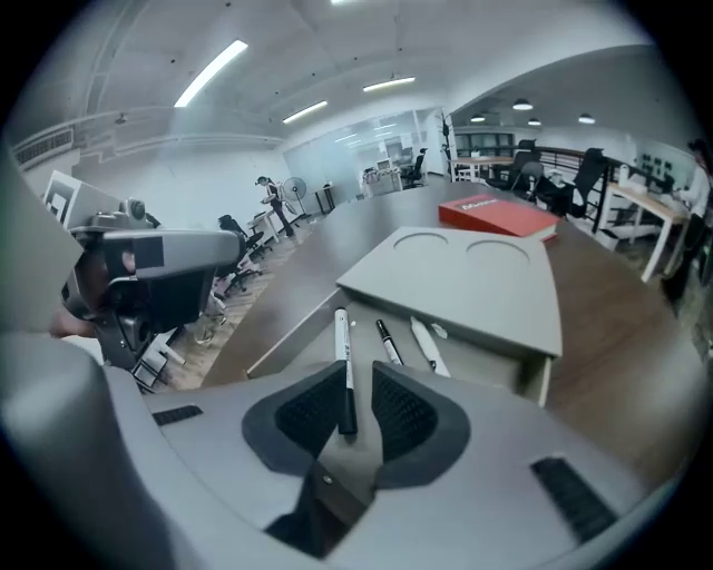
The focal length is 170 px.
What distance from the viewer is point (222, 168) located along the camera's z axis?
9.169 feet

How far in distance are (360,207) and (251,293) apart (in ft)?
7.338

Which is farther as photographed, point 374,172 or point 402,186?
point 402,186

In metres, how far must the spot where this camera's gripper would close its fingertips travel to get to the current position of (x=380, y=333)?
0.078

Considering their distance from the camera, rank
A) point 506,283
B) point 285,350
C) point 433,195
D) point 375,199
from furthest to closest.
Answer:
point 375,199, point 433,195, point 285,350, point 506,283

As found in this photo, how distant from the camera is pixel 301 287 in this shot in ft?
1.080

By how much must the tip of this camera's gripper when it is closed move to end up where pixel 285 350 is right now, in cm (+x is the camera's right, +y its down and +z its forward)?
(-7.6, 2.5, 6.8)

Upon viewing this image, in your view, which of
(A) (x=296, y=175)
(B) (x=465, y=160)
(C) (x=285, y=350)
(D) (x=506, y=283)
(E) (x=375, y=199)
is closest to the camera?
(D) (x=506, y=283)

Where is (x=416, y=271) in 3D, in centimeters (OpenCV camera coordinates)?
(6.7, -1.2, 19.2)

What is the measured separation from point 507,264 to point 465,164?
313.2 centimetres

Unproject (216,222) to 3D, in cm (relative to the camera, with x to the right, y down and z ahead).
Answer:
(-295.8, -124.0, 277.6)

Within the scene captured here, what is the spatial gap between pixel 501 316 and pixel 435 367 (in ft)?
0.233

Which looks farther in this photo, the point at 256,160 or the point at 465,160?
the point at 256,160

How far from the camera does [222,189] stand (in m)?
2.861

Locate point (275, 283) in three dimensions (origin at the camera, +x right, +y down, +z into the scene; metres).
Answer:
(-0.196, 0.004, 0.374)

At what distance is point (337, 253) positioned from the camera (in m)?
0.417

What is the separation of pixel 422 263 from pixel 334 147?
562.2 centimetres

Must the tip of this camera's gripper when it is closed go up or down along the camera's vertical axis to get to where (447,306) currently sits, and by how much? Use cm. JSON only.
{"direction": "up", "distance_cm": 3.1}

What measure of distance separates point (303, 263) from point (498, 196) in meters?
0.710

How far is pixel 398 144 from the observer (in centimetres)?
390.8

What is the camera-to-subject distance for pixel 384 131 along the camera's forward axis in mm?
3736

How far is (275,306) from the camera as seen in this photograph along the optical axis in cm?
29.9

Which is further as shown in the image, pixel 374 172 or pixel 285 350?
pixel 374 172

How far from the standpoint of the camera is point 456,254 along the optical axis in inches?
7.63

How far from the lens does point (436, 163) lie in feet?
14.758

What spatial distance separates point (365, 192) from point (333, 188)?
45.00 inches

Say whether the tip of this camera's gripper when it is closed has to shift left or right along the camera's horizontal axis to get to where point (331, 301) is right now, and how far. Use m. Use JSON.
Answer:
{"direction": "left", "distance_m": 0.028}
